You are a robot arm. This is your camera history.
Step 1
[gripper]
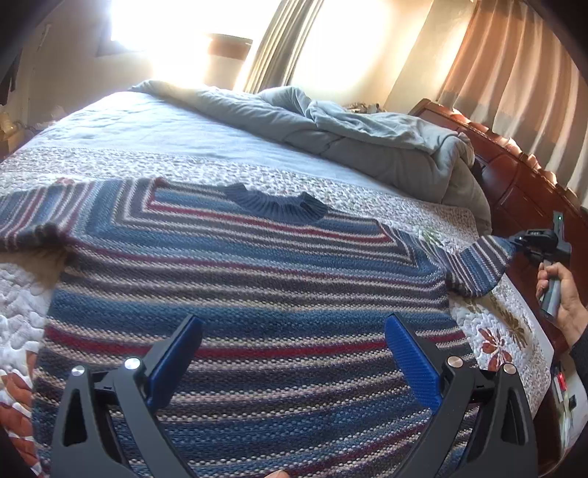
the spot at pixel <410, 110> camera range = 141.5 centimeters
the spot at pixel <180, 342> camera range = 8.8 centimeters
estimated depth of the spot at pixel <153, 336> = 14.5 centimeters
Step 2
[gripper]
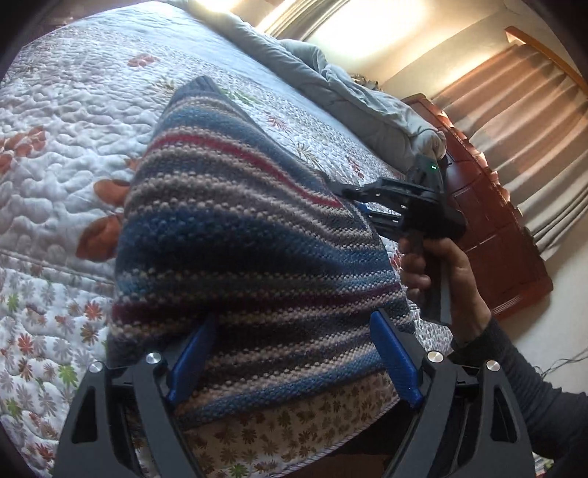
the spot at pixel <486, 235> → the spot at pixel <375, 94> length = 98.3 centimeters
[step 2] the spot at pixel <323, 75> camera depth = 77.9 centimeters
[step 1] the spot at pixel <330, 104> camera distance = 90.7 centimeters
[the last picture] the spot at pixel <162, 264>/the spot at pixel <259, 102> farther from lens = The spot at pixel <259, 102>
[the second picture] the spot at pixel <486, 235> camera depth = 92.3 centimeters
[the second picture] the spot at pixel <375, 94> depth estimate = 91.2 centimeters
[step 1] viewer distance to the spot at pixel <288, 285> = 24.1 centimeters
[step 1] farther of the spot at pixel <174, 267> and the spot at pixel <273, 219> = The spot at pixel <273, 219>
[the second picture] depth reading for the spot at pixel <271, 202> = 12.7 centimeters
